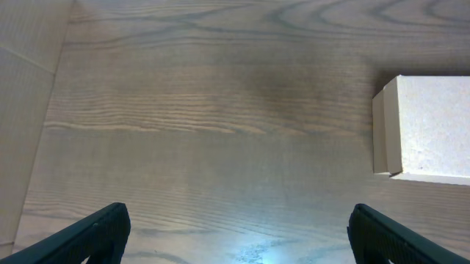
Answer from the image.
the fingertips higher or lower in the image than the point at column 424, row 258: Higher.
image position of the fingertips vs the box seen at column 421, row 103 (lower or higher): Lower.
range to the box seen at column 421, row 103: 32 centimetres.
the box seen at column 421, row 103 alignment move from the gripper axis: Right: 25 centimetres, down: 3 centimetres.
